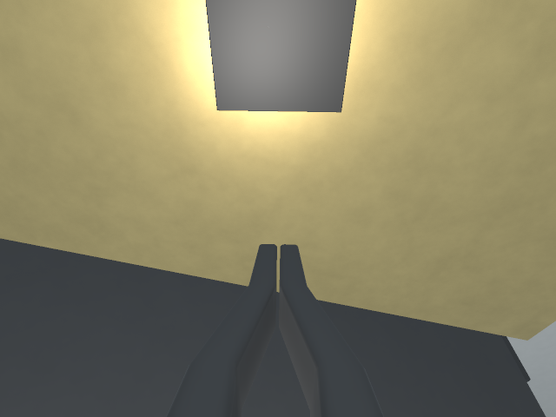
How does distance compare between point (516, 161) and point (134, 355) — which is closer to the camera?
point (516, 161)

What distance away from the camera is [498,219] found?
1.778 feet

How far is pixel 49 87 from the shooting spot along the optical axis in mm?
415

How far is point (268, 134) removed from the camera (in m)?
0.45

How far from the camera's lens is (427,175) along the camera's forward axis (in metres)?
0.49

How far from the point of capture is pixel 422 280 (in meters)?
0.64

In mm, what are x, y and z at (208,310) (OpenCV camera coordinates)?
(-136, 201, 663)

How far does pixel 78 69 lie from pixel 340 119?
0.33 metres

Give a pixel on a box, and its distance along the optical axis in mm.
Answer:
(280, 54), 303 mm

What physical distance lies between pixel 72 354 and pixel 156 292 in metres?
0.17

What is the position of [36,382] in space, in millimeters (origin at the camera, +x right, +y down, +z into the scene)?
(-354, 255, 492)

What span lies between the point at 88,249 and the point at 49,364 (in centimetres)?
18.4

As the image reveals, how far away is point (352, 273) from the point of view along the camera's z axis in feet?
2.06

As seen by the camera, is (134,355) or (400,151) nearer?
(400,151)

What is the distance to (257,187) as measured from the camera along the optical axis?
0.51 m

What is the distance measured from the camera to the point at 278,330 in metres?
0.67

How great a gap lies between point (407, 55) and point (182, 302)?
0.56 meters

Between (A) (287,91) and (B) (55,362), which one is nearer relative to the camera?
(A) (287,91)
